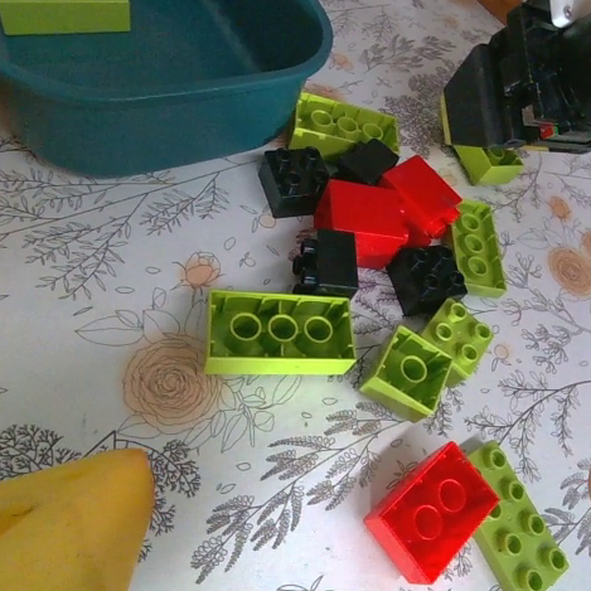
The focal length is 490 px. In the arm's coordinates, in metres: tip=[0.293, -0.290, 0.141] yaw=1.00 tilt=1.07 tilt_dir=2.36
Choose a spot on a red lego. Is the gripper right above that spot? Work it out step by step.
Red lego: pixel (434, 512)
Spot straight below the gripper: (258, 539)
Error right in the picture ≈ 0.066 m
Error up in the picture ≈ 0.009 m
Picture right, in the arm's axes = (cos(yaw), sin(yaw)) = (cos(1.00), sin(1.00)) = (0.540, 0.841)
Picture up, in the arm's axes = (-sin(yaw), cos(yaw)) = (-0.841, 0.540)
Move = error right * picture right + error up * picture up = 0.066 * (0.540, 0.841) + 0.009 * (-0.841, 0.540) = (0.028, 0.060) m
New position = tip + move = (0.293, -0.290) + (0.028, 0.060) = (0.321, -0.230) m
Distance to move = sqrt(0.028^2 + 0.060^2) = 0.066 m
Lined up (within 0.02 m)? 0.066 >= 0.02, so no
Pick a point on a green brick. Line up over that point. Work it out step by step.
Green brick: pixel (262, 333)
Spot straight below the gripper: (258, 539)
Error right in the picture ≈ -0.010 m
Error up in the picture ≈ 0.078 m
Picture right, in the arm's axes = (cos(yaw), sin(yaw)) = (cos(1.00), sin(1.00)) = (0.540, 0.841)
Picture up, in the arm's axes = (-sin(yaw), cos(yaw)) = (-0.841, 0.540)
Move = error right * picture right + error up * picture up = -0.010 * (0.540, 0.841) + 0.078 * (-0.841, 0.540) = (-0.071, 0.034) m
New position = tip + move = (0.293, -0.290) + (-0.071, 0.034) = (0.222, -0.256) m
Distance to move = sqrt((-0.071)^2 + 0.034^2) = 0.079 m
Lined up already (within 0.02 m)? 0.079 >= 0.02, so no
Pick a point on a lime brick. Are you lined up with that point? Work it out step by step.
Lime brick: pixel (30, 10)
Spot straight below the gripper: (258, 539)
Error right in the picture ≈ -0.150 m
Error up in the picture ≈ 0.238 m
Picture right, in the arm's axes = (cos(yaw), sin(yaw)) = (cos(1.00), sin(1.00)) = (0.540, 0.841)
Picture up, in the arm's axes = (-sin(yaw), cos(yaw)) = (-0.841, 0.540)
Move = error right * picture right + error up * picture up = -0.150 * (0.540, 0.841) + 0.238 * (-0.841, 0.540) = (-0.281, 0.002) m
New position = tip + move = (0.293, -0.290) + (-0.281, 0.002) = (0.012, -0.288) m
Distance to move = sqrt((-0.281)^2 + 0.002^2) = 0.281 m
Lined up (within 0.02 m)? 0.281 >= 0.02, so no
